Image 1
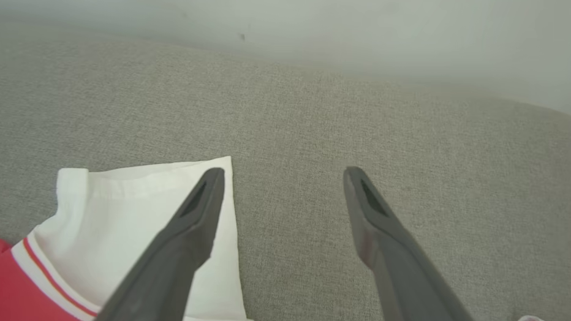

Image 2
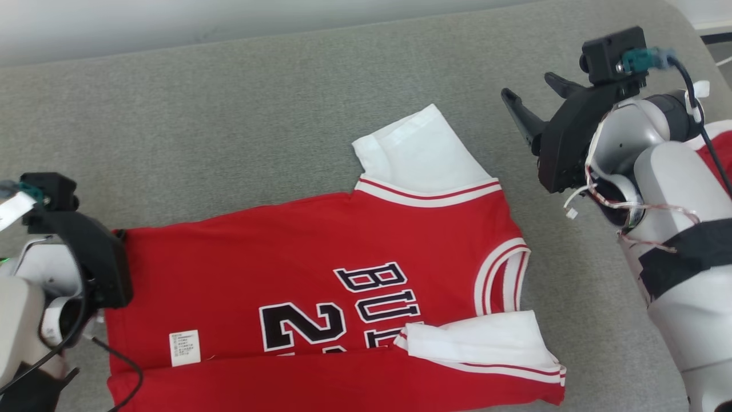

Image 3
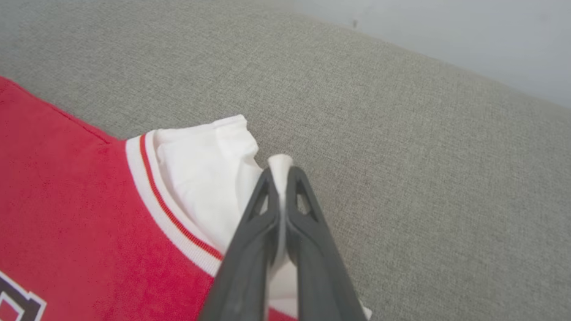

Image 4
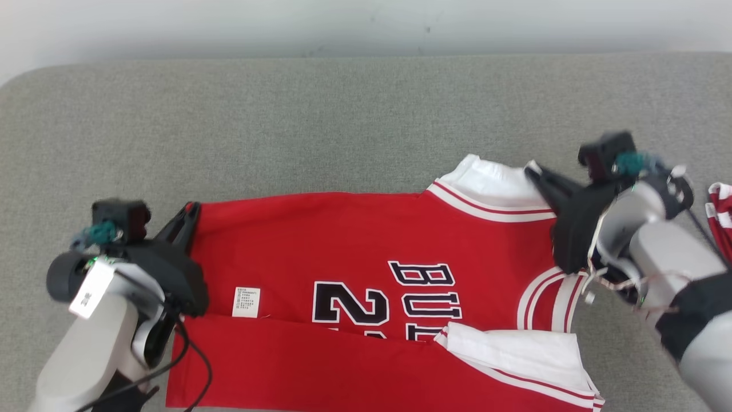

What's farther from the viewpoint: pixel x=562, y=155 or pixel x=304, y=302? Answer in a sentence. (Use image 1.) Of pixel x=562, y=155 and pixel x=304, y=302, the camera is farther from pixel x=562, y=155.
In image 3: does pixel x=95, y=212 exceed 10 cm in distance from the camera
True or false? True.
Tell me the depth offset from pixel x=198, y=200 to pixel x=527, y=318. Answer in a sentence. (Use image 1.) Taking pixel x=198, y=200 as the reference, pixel x=527, y=318 is farther away by 9.5 cm.
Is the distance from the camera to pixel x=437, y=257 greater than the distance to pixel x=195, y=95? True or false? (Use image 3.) False.
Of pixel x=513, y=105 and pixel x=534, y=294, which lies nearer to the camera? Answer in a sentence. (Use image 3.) Of pixel x=534, y=294 and pixel x=513, y=105, the one nearer the lens is pixel x=534, y=294.
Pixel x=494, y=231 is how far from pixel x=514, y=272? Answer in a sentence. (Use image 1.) The actual distance between pixel x=514, y=272 and pixel x=494, y=231 is close to 3.0 cm.
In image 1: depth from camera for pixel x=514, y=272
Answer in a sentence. The photo places pixel x=514, y=272 at a depth of 21.1 cm.
